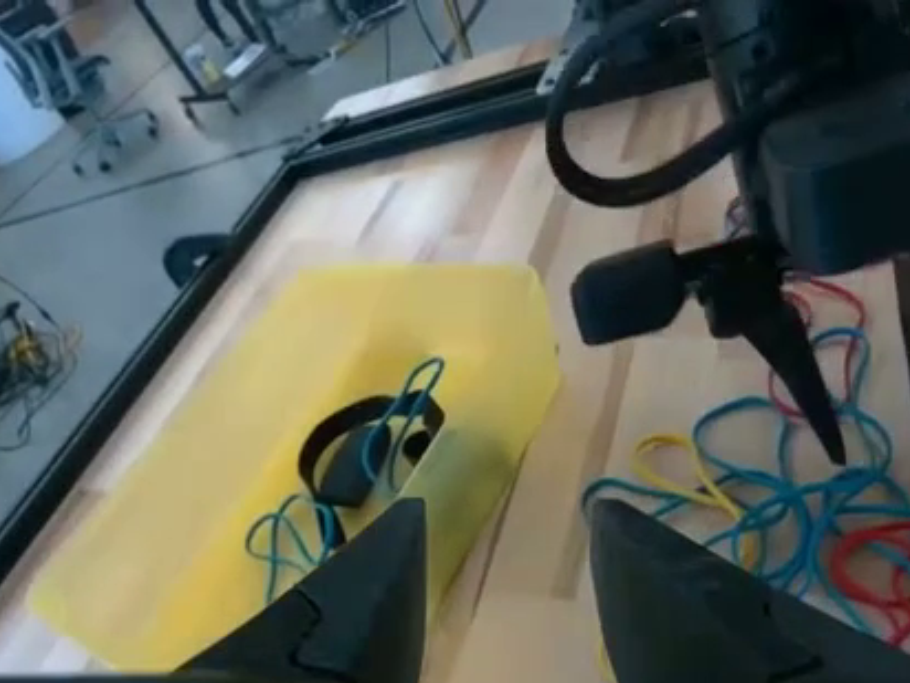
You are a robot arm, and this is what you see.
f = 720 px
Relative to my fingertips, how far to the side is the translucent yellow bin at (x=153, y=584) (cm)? That's 17.8 centimeters to the left.
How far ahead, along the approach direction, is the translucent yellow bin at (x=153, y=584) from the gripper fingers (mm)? It's 249 millimeters.
